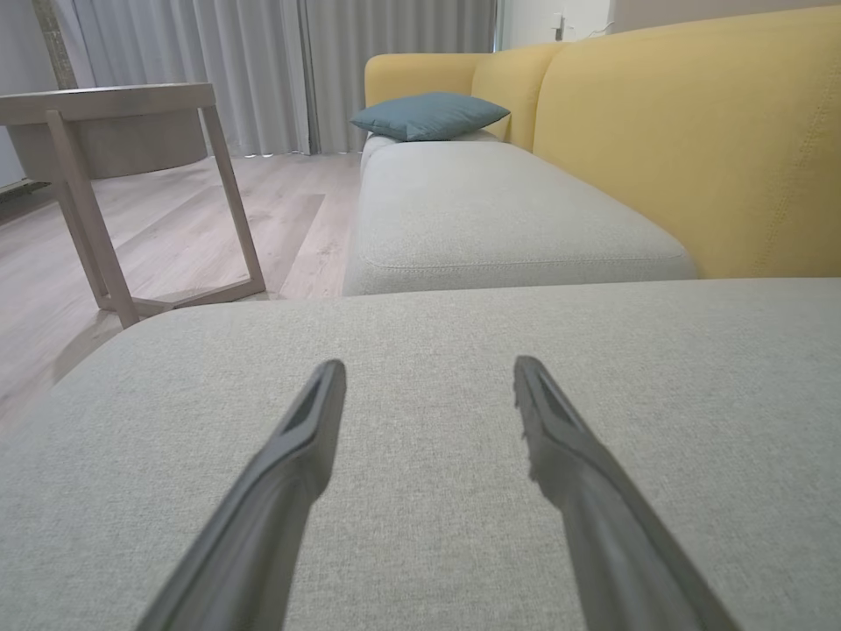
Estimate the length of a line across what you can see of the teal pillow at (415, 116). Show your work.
True span ≈ 61.9 cm
Endpoints: (354, 116), (505, 116)
Apparent span = 505 - 354 = 151 px
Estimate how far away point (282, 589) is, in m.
0.07
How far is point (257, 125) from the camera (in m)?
3.34
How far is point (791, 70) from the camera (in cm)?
54.2
